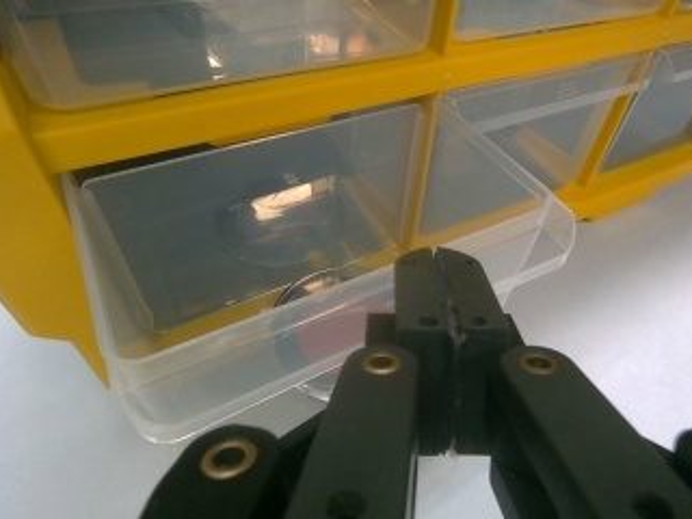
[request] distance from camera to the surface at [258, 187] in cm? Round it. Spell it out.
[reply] Seventeen centimetres
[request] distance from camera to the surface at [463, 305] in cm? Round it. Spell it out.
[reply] Eight centimetres
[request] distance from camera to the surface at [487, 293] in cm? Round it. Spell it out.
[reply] Nine centimetres
